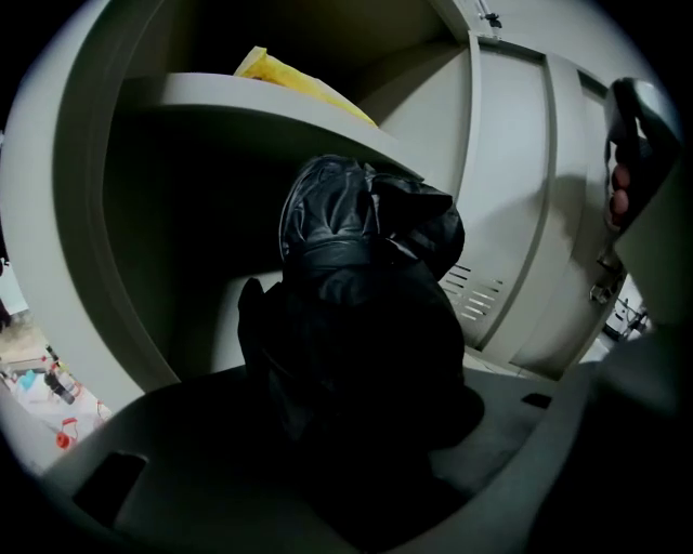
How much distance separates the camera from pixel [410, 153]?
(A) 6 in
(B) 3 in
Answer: A
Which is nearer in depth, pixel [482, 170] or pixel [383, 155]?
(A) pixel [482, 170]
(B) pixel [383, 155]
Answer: B
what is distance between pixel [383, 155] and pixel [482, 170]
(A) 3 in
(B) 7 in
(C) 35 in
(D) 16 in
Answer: D
